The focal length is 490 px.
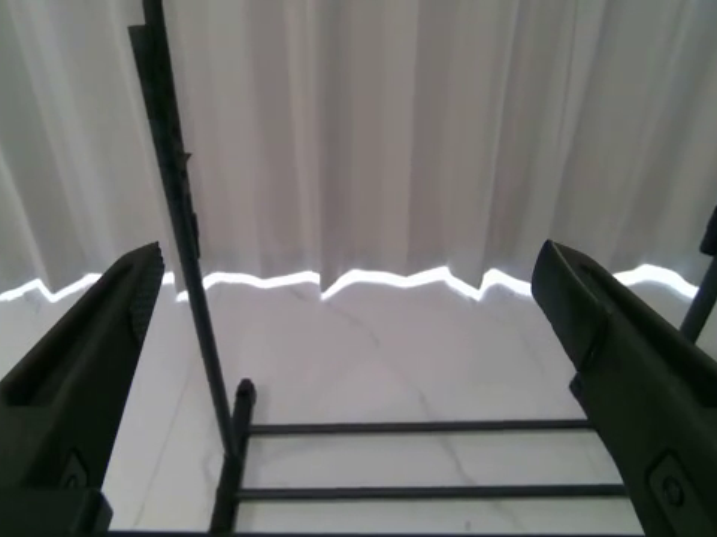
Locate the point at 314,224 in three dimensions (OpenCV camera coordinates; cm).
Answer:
(-12.1, -12.0, 132.1)

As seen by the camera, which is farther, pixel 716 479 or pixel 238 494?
pixel 238 494

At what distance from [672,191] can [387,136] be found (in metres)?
0.778

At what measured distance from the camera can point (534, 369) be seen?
1.146m

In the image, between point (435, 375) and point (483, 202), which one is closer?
point (435, 375)

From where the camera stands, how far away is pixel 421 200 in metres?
1.324

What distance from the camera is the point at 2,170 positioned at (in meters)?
1.161

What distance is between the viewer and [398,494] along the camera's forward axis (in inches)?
33.39

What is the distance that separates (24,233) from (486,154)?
1256mm

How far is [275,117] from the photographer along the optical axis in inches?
46.74

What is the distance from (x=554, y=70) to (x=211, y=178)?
0.879 metres

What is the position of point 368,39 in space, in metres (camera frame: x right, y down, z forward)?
(0.021, -0.524, 1.113)

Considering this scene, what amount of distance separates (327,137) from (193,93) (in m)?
0.347

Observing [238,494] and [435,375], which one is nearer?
[238,494]

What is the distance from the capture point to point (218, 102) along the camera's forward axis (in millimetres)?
1163

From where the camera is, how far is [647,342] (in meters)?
0.162

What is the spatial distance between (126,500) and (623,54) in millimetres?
1403

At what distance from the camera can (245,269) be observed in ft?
4.680

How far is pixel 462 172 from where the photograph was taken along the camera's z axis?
1285 millimetres

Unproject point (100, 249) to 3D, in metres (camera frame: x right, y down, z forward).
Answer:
(-0.758, -0.055, 1.358)

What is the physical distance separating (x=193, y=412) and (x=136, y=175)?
0.644m

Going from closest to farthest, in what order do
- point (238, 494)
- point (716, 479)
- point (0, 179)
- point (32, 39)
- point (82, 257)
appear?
point (716, 479), point (238, 494), point (32, 39), point (0, 179), point (82, 257)

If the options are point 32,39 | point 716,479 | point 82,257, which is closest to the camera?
point 716,479
